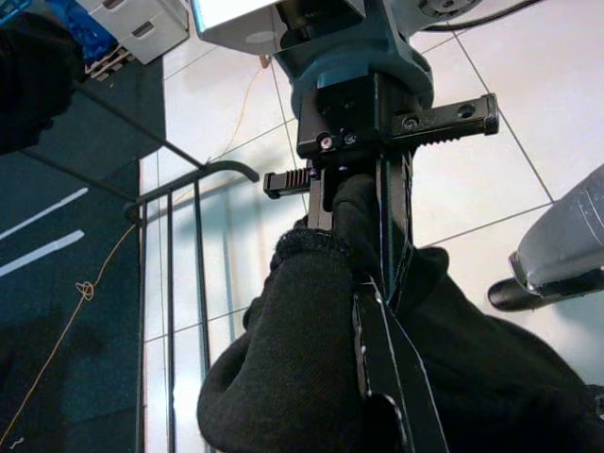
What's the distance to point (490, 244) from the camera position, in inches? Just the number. 34.4
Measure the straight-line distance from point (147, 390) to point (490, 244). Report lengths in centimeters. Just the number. 102.5
